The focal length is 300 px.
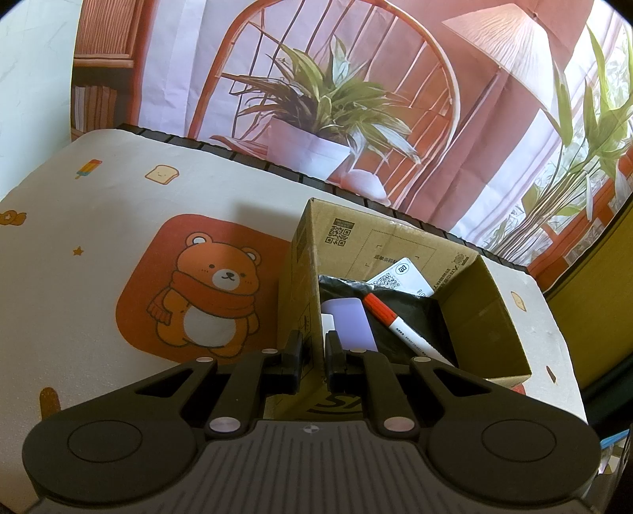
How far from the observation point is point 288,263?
0.268 m

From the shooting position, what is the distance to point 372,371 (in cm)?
8.6

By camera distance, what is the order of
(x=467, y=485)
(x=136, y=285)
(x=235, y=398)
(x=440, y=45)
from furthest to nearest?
(x=440, y=45) > (x=136, y=285) > (x=235, y=398) > (x=467, y=485)

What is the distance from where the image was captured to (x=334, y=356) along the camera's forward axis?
0.107m

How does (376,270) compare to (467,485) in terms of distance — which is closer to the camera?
(467,485)

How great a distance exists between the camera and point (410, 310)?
0.324 metres

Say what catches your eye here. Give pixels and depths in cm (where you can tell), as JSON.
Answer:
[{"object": "pale lilac case", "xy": [350, 322]}, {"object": "open cardboard box", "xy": [475, 316], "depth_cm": 28.9}, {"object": "white QR card", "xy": [404, 277], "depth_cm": 32.1}]

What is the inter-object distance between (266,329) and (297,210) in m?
0.194

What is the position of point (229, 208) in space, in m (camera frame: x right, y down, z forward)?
(-0.105, -0.071, 0.350)

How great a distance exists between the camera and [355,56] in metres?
0.350

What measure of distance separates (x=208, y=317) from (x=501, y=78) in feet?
1.710

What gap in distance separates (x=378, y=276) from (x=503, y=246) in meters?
0.435

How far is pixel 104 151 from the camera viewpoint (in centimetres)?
34.3

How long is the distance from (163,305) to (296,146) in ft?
1.131

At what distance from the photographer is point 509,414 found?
5.2 cm

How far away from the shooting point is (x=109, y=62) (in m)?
0.330

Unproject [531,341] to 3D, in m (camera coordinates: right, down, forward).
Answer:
(0.391, 0.135, 0.412)

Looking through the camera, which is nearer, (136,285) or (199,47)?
(136,285)
